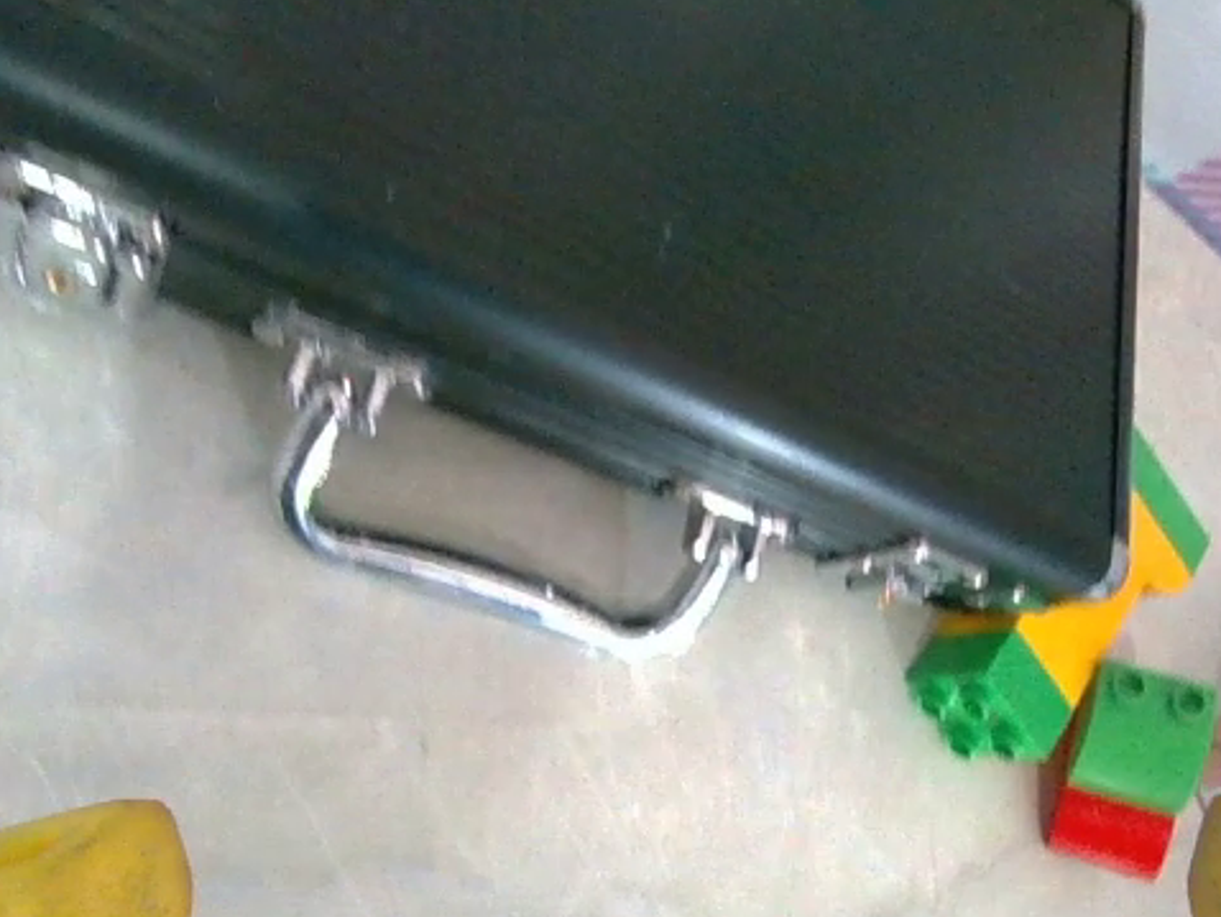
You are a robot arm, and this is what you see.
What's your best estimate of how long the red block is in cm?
3.4
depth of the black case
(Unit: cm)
21.2
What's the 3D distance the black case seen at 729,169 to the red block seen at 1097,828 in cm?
22.4
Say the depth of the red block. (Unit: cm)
29.9
